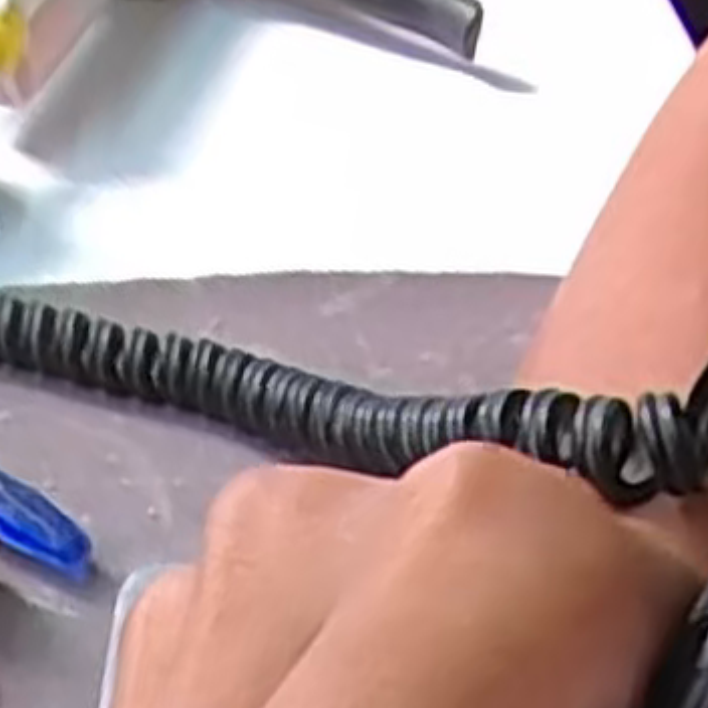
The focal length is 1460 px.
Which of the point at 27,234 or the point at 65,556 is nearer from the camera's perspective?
the point at 65,556

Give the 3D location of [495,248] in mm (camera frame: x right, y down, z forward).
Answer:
(55, -41, 586)

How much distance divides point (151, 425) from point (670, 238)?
0.108 metres

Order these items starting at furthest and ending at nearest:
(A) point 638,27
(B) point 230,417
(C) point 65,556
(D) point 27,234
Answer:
1. (A) point 638,27
2. (D) point 27,234
3. (B) point 230,417
4. (C) point 65,556

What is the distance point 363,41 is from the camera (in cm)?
44.0

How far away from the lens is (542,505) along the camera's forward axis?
0.429ft

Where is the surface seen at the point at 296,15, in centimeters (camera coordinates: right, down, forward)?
(-1.8, -10.1, 44.5)

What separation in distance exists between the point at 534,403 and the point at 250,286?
0.124 meters

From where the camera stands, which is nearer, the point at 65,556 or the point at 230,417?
the point at 65,556

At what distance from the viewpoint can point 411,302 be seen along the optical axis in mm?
323

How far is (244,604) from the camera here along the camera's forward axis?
0.137m

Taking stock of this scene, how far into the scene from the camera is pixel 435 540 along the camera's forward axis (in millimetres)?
125

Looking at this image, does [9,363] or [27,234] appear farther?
[27,234]

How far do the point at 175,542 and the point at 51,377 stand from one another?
0.056 m

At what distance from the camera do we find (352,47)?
44.4cm

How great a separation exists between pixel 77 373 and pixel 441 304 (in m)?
0.081

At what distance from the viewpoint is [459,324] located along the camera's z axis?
32.0cm

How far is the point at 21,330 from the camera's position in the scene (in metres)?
0.307

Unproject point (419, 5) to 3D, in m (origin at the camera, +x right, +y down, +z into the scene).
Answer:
(0.018, -0.096, 0.417)

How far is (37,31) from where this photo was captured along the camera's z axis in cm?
38.0

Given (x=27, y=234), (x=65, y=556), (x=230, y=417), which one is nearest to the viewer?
(x=65, y=556)
